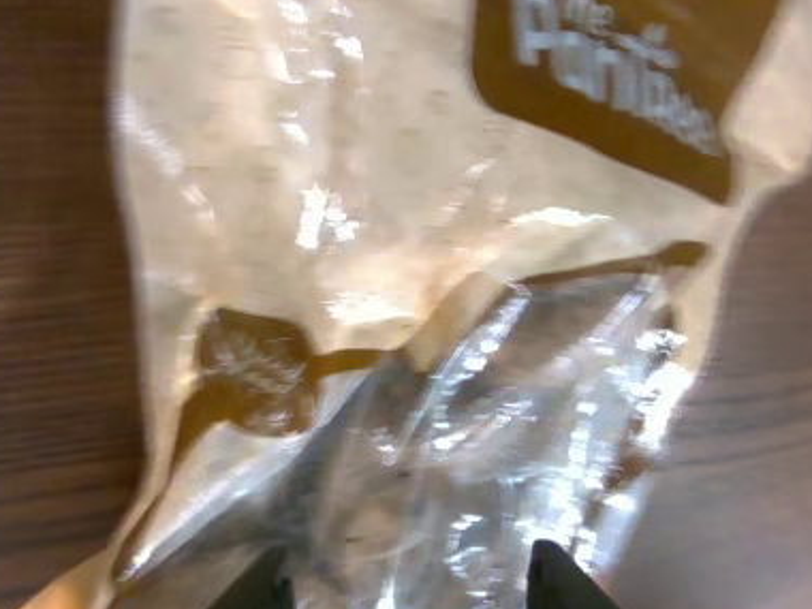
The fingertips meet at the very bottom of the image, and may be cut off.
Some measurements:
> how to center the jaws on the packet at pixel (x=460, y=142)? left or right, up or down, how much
7 millimeters right and 52 millimeters up
